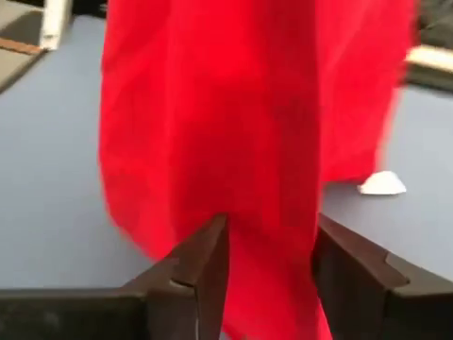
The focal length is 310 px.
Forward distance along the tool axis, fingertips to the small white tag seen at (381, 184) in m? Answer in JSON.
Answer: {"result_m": 0.221}
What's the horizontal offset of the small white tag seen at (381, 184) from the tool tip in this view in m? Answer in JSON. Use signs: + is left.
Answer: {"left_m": -0.145}
